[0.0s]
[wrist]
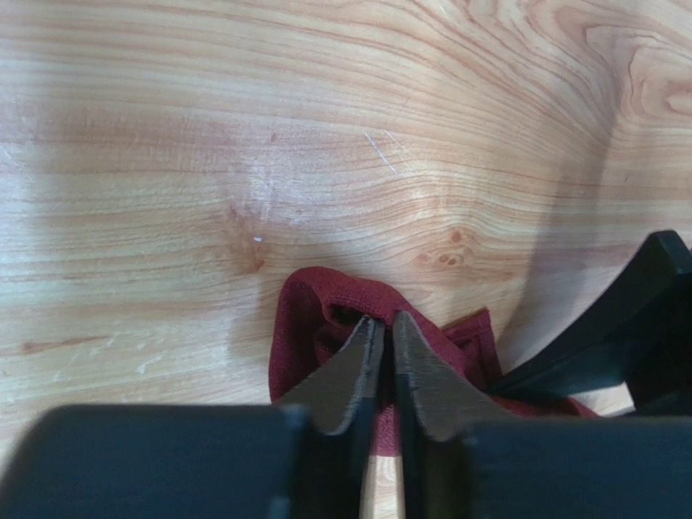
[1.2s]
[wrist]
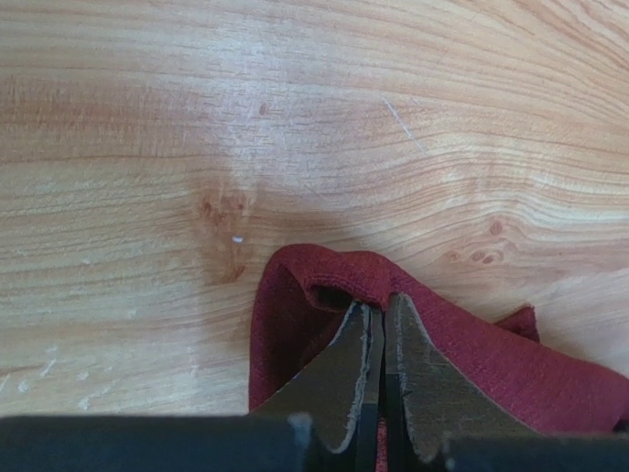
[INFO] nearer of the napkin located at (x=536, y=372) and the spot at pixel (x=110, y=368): the spot at pixel (x=110, y=368)
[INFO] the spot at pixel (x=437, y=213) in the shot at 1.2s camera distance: 7.0 in
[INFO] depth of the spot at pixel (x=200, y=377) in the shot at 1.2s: 6.5 in
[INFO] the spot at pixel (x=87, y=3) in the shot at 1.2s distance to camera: 4.7 in
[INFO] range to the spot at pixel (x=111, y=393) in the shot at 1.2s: 6.2 in
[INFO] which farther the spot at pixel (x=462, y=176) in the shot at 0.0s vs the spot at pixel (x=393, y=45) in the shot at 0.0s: the spot at pixel (x=462, y=176) in the shot at 0.0s
